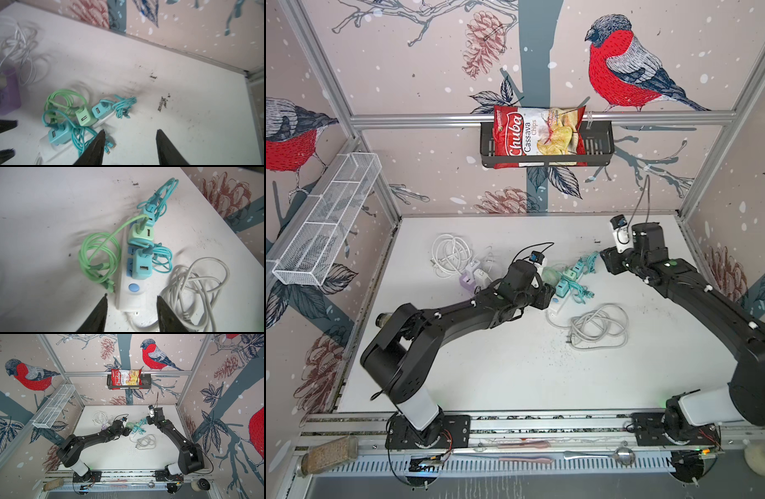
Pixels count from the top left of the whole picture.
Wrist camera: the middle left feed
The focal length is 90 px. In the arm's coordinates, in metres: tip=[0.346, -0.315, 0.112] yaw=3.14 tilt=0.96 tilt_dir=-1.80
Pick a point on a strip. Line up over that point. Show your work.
Strip: pixel (122, 280)
Going straight down, the gripper lands at: (119, 298)
Gap right in the image ≈ 0.004 m
Gap up in the image ≈ 0.027 m
Image right, in the arm's axes = (cos(yaw), sin(yaw)) = (cos(3.14), sin(3.14)) = (-1.000, 0.002)
Image up, in the arm's axes = (-sin(yaw), cos(yaw)) = (-0.002, -1.000)
Move = gap right × image right + gap up × image up = 0.004 × (-1.000, 0.002) + 0.027 × (-0.002, -1.000) = (-0.004, -0.027) m
Goal = tip + move = (0.346, -0.315) + (-0.004, -0.027) = (0.342, -0.342) m
Length of the move = √((-0.004)² + (-0.027)²) = 0.027 m
Lined up already (within 0.02 m)? 0.027 ≥ 0.02, so no
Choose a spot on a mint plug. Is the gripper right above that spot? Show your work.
Mint plug: pixel (140, 234)
Going straight down, the gripper lands at: (119, 298)
Gap right in the image ≈ 0.023 m
Gap up in the image ≈ 0.092 m
Image right, in the arm's axes = (cos(yaw), sin(yaw)) = (cos(3.14), sin(3.14)) = (-1.000, 0.002)
Image up, in the arm's axes = (-sin(yaw), cos(yaw)) = (-0.002, -1.000)
Move = gap right × image right + gap up × image up = 0.023 × (-1.000, 0.002) + 0.092 × (-0.002, -1.000) = (-0.023, -0.092) m
Goal = tip + move = (0.346, -0.315) + (-0.023, -0.092) = (0.323, -0.407) m
Length of the move = √((-0.023)² + (-0.092)²) = 0.095 m
Lined up (within 0.02 m)? 0.095 ≥ 0.02, so no
